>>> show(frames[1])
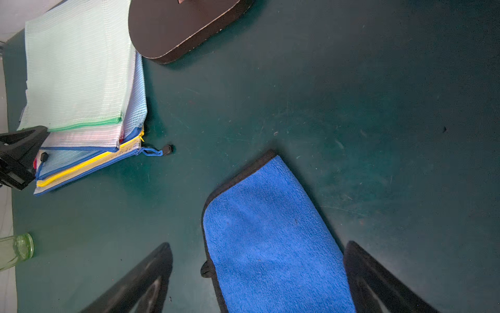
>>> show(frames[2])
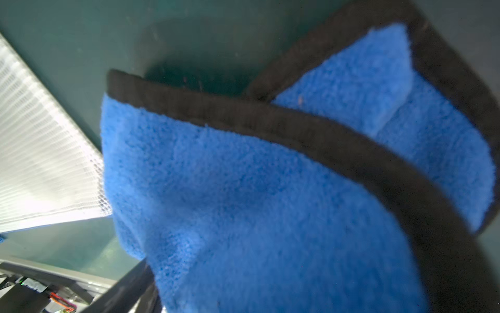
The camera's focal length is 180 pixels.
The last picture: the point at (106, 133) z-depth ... 8 cm
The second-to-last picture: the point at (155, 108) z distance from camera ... 28 cm
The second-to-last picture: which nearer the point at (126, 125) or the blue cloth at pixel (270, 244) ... the blue cloth at pixel (270, 244)
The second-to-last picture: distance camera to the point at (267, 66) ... 21 cm
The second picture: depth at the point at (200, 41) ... 7 cm
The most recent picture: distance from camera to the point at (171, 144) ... 7 cm
